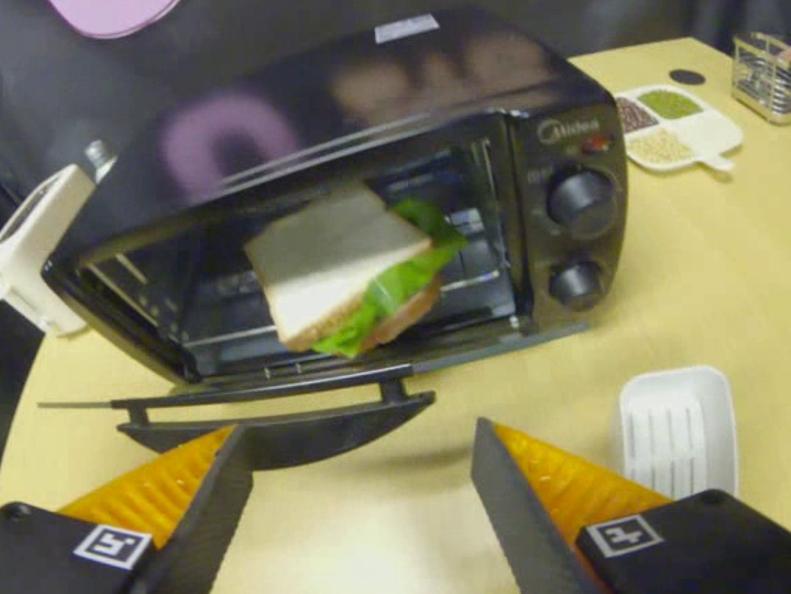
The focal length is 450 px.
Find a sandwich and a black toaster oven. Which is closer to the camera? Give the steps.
Sandwich: pixel (349, 257), depth ≈ 26.0 cm
Black toaster oven: pixel (429, 107), depth ≈ 19.5 cm
Comparison: 19.5 < 26.0
Closer to the camera: black toaster oven
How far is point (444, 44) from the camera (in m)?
0.257
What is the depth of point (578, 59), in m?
0.589
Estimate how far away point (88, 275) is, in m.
0.247
